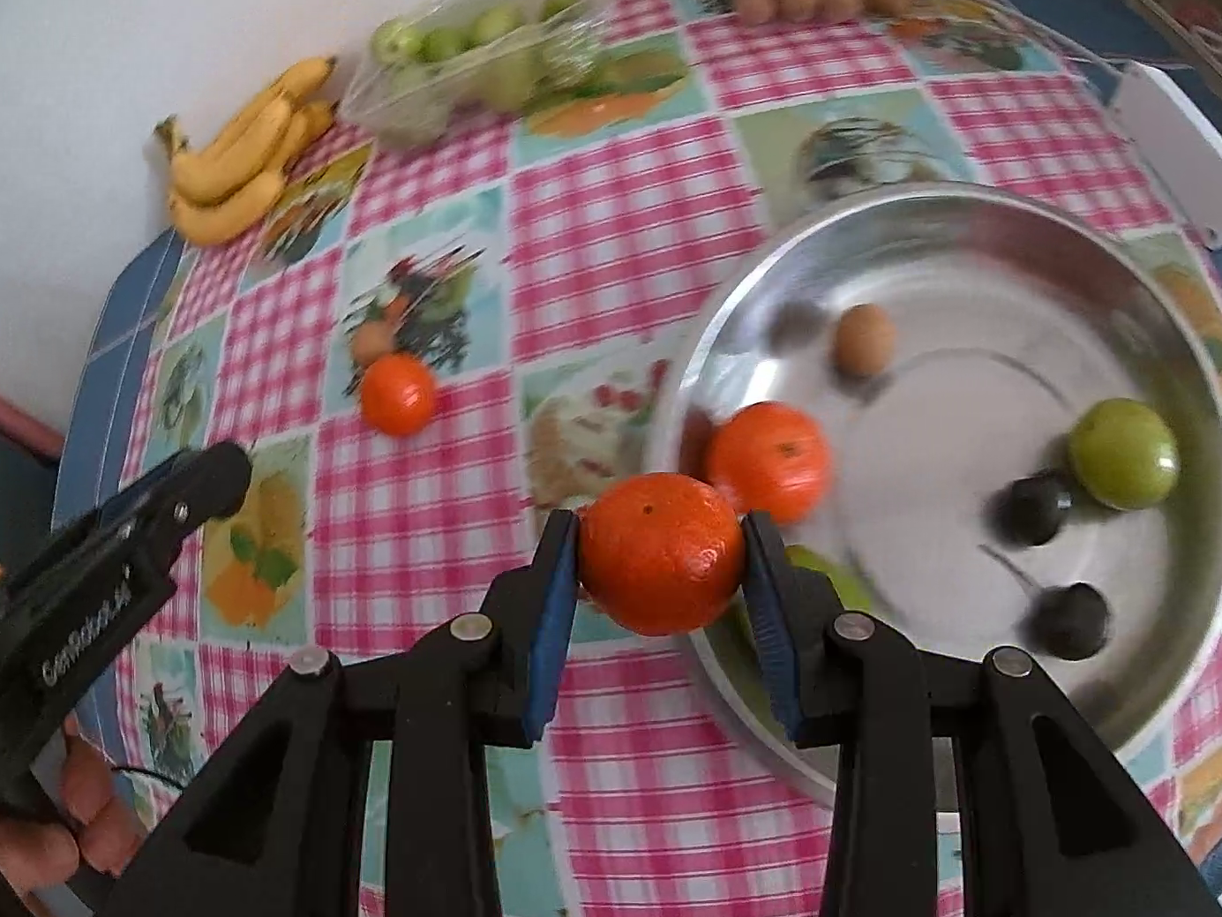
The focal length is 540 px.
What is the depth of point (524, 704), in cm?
6.2
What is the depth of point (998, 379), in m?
0.184
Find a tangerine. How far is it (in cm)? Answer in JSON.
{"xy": [659, 538], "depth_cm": 10.2}
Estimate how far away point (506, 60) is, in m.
0.270
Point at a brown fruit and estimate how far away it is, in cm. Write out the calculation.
Position in the image: (865, 332)
Edges: (859, 377), (869, 303)
Span in pixels = sqrt((869 - 859)^2 + (377 - 303)^2) = 75 px
Actual span: about 2.7 cm
Distance from the camera = focal length * actual span / span in pixels = 540 * 2.7 / 75 = 19.4 cm
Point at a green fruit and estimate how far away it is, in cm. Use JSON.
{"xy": [1115, 439], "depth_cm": 13.5}
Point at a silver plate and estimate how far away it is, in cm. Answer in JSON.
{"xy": [1022, 319], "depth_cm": 18.9}
